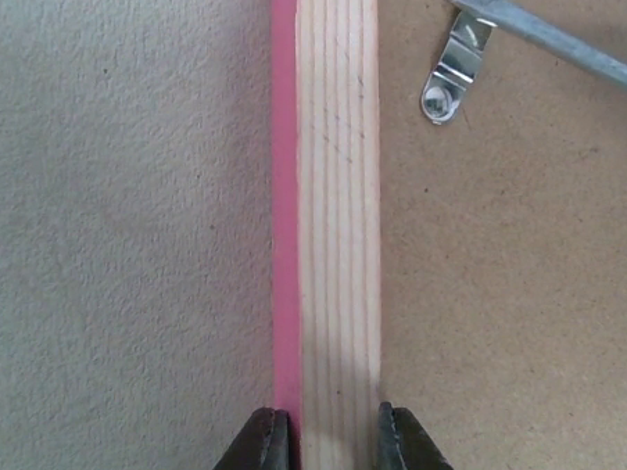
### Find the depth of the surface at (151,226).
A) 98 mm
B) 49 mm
A

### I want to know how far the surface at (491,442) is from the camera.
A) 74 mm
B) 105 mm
B

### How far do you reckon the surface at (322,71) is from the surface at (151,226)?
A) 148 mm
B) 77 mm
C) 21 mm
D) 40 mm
D

